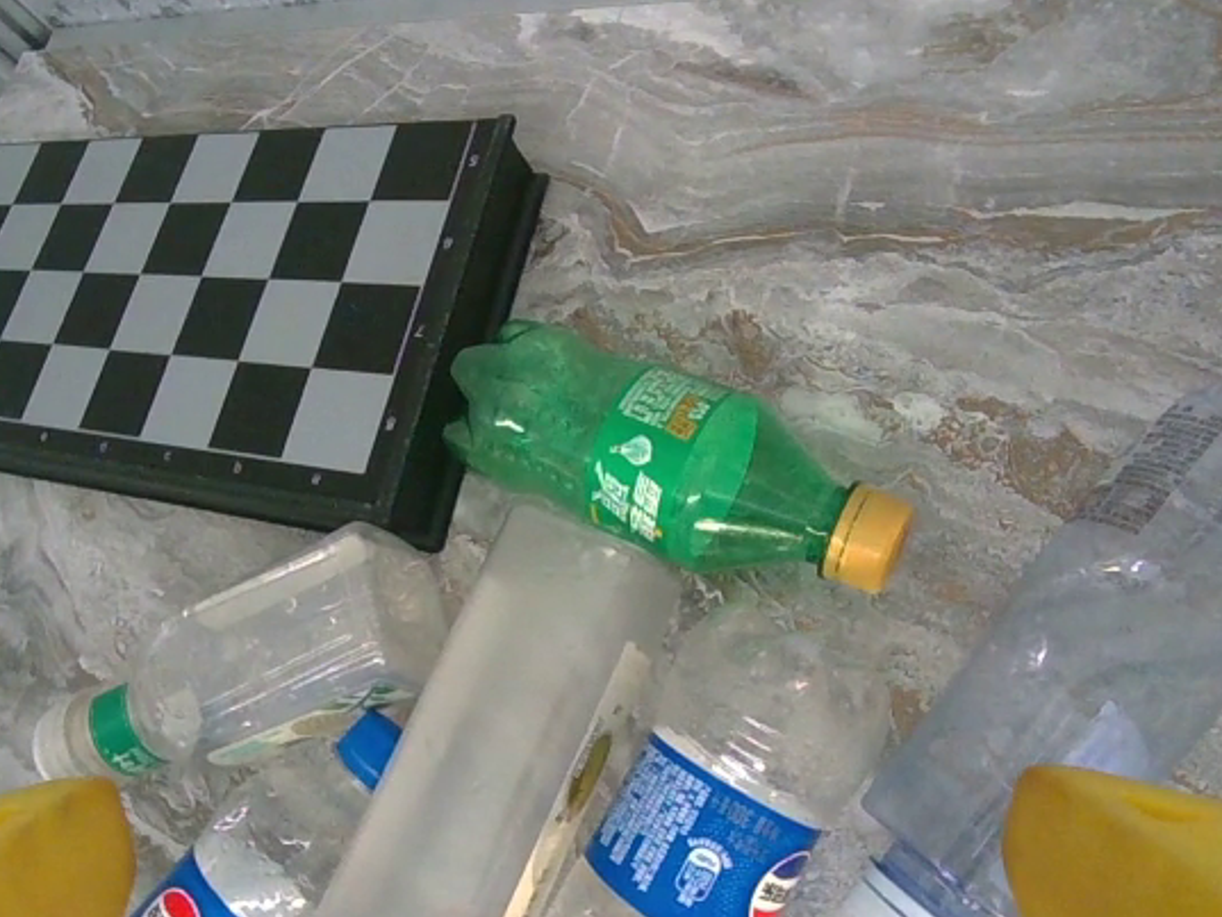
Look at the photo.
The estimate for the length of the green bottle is 15.3 cm.
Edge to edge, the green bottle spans 5.6 cm.
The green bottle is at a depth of 27.1 cm.
